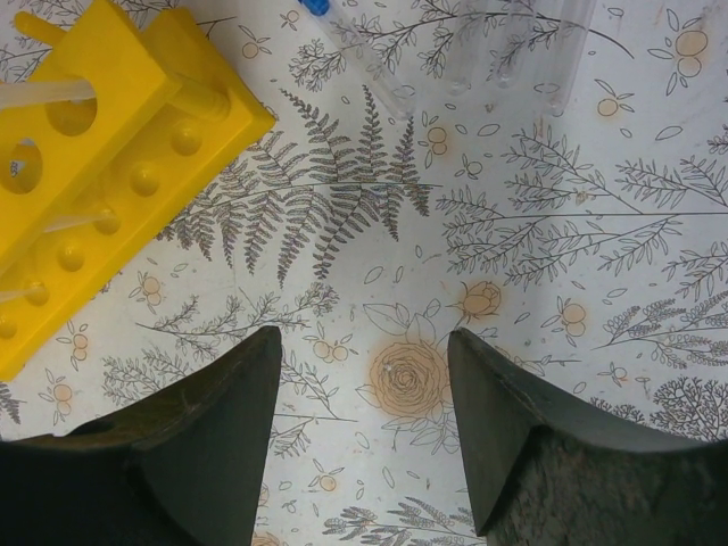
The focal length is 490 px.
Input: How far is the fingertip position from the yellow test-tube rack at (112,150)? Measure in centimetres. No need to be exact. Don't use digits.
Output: Twelve centimetres
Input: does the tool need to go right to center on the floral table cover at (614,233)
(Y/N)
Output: Y
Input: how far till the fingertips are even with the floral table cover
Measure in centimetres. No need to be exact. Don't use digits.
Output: Eight centimetres
